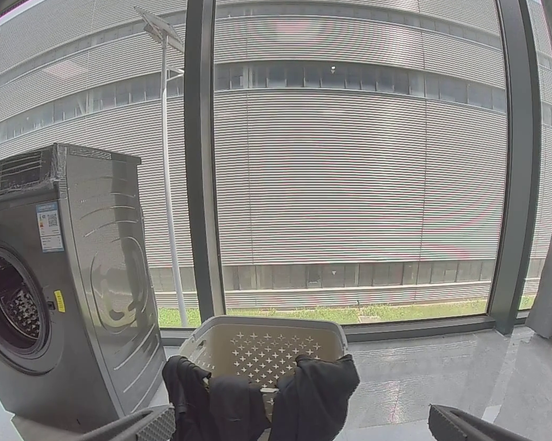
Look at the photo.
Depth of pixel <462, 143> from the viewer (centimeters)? 110.7
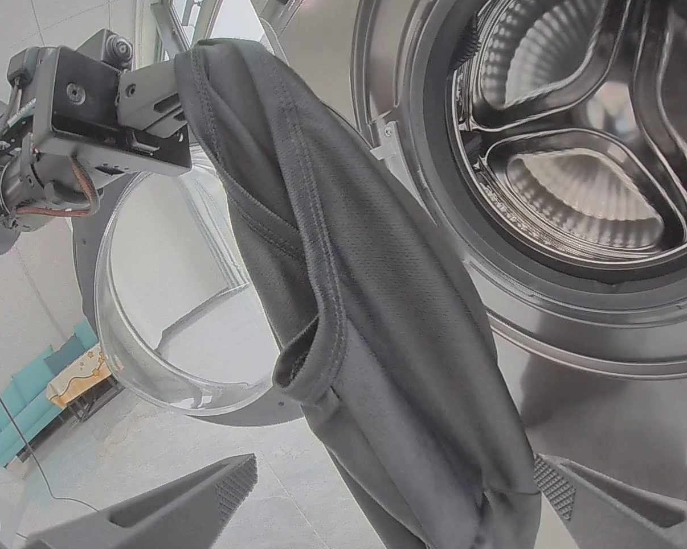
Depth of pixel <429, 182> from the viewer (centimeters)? 30.0
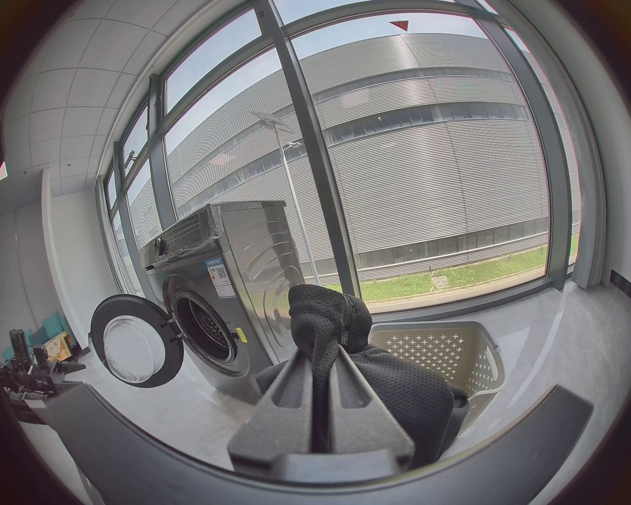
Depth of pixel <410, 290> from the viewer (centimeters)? 92.9
